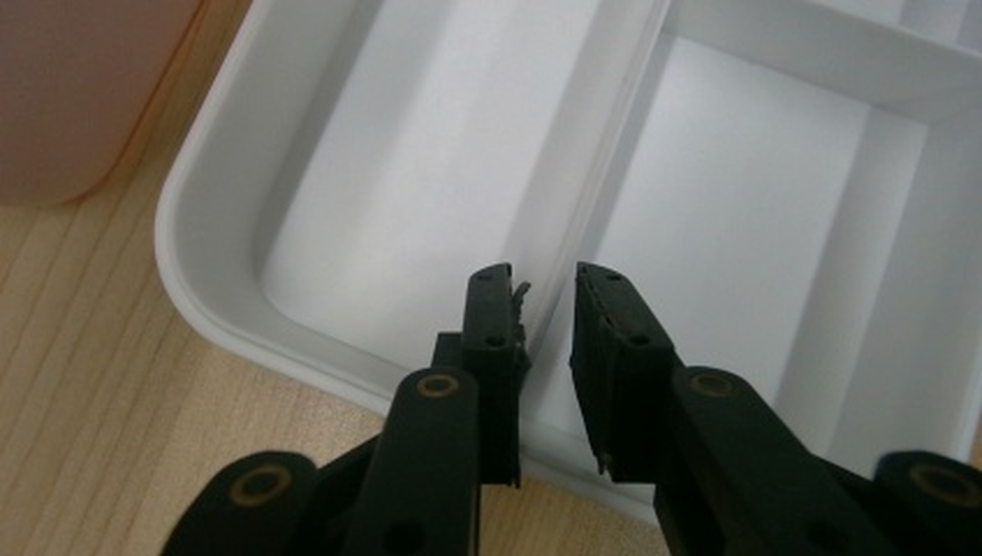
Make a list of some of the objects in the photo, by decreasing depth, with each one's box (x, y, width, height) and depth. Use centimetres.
white plastic tray: [157, 0, 825, 519]; 12.4 cm
pink plastic container: [0, 0, 201, 206]; 10.5 cm

